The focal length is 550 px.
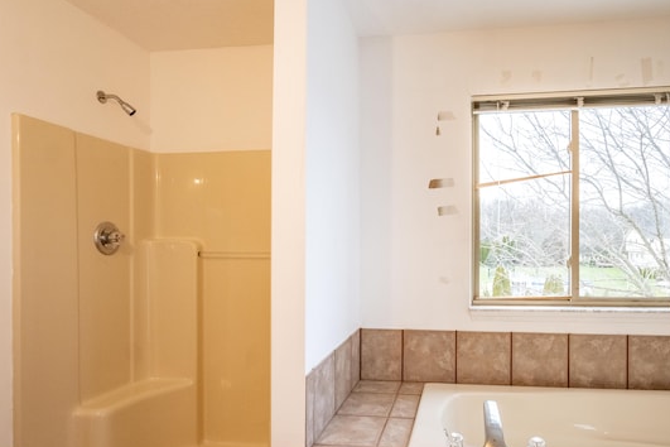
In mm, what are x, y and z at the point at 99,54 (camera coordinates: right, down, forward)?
(-1089, -778, 2493)

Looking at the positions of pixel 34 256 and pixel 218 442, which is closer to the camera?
pixel 34 256

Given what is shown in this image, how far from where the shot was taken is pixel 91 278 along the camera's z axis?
8.01 feet

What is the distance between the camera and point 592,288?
2.68 meters

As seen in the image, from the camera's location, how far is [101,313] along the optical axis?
8.24 feet

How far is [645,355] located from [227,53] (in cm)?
247

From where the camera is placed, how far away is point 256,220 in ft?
9.18

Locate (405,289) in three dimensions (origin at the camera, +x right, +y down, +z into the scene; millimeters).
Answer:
(347, 326, 2723)

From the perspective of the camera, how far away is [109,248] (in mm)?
2561

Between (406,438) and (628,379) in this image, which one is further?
(628,379)

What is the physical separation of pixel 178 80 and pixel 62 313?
1348 millimetres

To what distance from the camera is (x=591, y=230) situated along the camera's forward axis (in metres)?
2.68

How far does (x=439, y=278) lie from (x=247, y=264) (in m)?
0.96

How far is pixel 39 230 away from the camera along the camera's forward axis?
6.91 ft

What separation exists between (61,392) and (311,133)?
1.49 meters

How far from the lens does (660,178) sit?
2639mm

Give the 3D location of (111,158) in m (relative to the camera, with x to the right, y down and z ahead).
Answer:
(-1.06, -0.31, 2.57)

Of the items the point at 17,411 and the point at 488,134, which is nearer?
the point at 17,411

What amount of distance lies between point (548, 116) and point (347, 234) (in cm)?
116

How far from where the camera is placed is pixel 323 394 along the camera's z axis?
2019mm

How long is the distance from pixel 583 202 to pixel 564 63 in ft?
2.17
